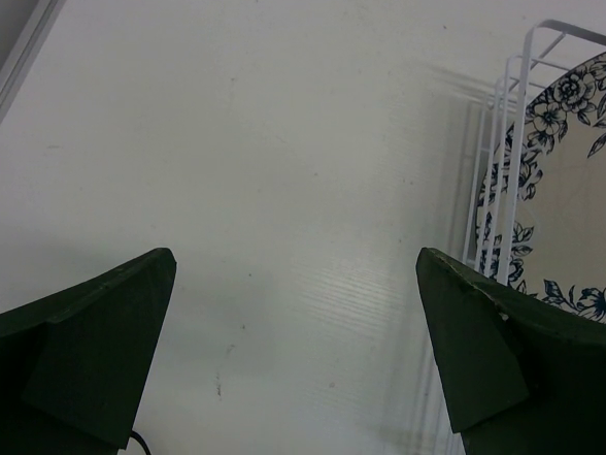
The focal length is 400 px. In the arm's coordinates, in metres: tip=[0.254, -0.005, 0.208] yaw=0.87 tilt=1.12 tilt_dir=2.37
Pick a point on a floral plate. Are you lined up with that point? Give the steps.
Floral plate: pixel (572, 258)
Where the gripper would land if lowered vertically: (271, 285)
Error right in the image ≈ 0.211 m
Error up in the image ≈ 0.013 m
Image right, in the arm's axes = (cos(yaw), sin(yaw)) = (cos(0.87), sin(0.87)) = (0.645, 0.764)
Image up, in the arm's axes = (-sin(yaw), cos(yaw)) = (-0.764, 0.645)
Move = error right * image right + error up * image up = 0.211 * (0.645, 0.764) + 0.013 * (-0.764, 0.645) = (0.126, 0.170) m
New position = tip + move = (0.254, -0.005) + (0.126, 0.170) = (0.380, 0.165) m
Length of the move = sqrt(0.126^2 + 0.170^2) = 0.212 m
Lined up (within 0.02 m)? 0.212 >= 0.02, so no
